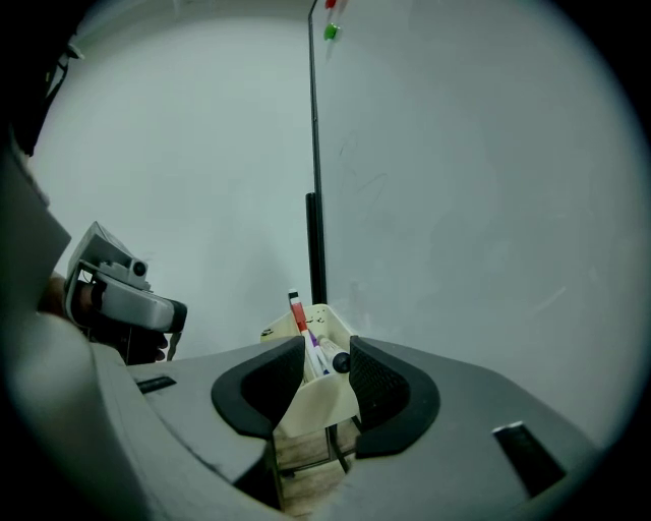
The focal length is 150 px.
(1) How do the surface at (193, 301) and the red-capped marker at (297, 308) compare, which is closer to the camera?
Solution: the red-capped marker at (297, 308)
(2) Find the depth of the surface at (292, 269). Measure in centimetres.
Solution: about 64.6 cm
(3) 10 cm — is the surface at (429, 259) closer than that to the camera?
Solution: yep
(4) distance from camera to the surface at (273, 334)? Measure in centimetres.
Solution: about 19.8 cm
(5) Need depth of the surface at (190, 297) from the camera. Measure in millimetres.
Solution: about 495 mm
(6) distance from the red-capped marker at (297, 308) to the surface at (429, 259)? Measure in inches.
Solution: about 6.3 in
